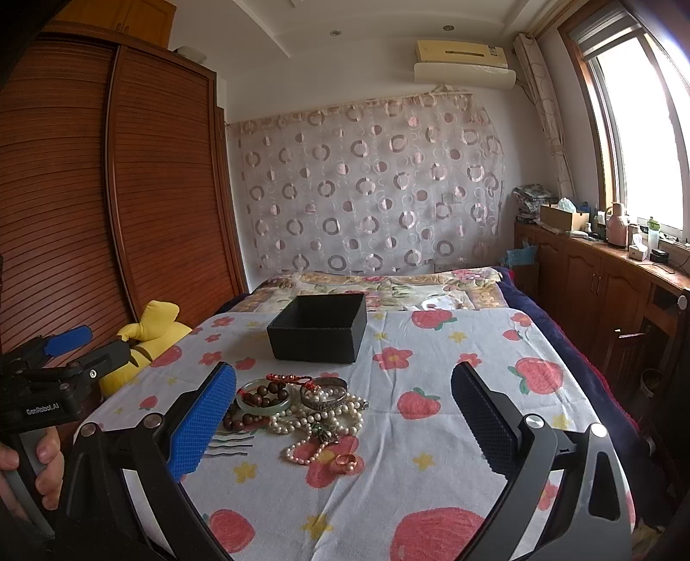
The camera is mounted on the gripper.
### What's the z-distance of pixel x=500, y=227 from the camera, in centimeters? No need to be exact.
193cm

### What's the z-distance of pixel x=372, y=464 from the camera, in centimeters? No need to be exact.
21cm

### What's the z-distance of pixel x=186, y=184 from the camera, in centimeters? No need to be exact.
104cm

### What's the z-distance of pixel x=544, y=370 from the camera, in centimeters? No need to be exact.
27cm

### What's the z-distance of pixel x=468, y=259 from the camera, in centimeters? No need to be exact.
207cm

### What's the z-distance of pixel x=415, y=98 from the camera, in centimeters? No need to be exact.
170cm

